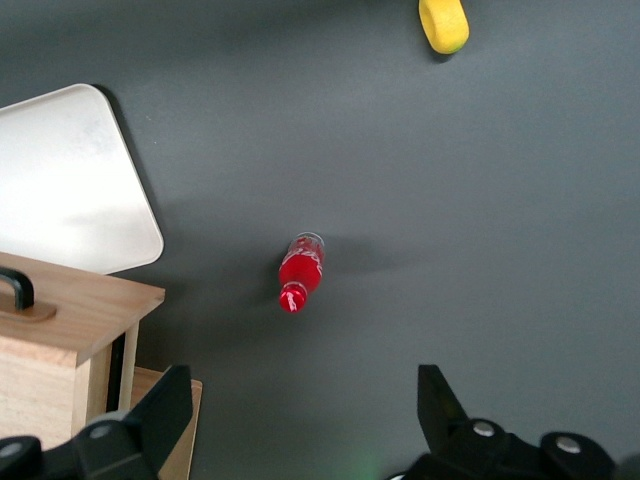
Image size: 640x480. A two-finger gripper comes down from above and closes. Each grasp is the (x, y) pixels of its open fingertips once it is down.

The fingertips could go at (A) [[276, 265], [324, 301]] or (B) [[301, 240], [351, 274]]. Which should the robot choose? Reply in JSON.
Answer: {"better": "A", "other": "misses"}

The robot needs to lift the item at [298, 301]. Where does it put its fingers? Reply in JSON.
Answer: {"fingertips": [[276, 276], [321, 290]]}

